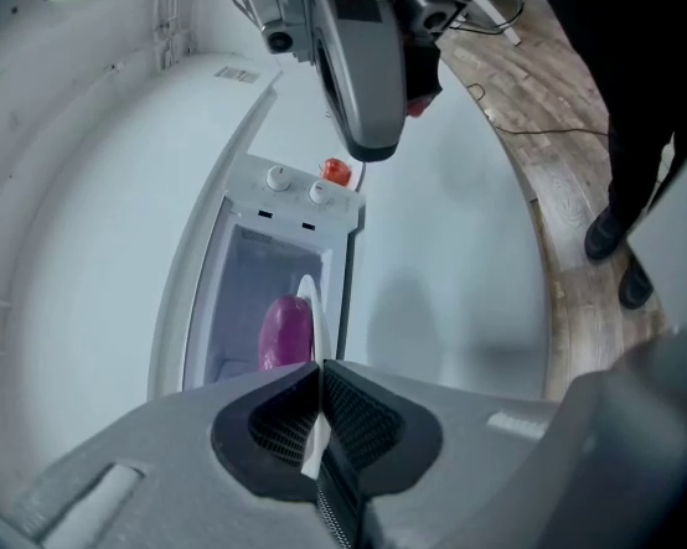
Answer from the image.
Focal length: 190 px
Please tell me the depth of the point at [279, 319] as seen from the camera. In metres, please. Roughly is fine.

~0.14 m

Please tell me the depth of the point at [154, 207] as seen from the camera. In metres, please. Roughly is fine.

~0.92 m

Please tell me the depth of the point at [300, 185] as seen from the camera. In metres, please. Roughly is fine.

~0.30 m

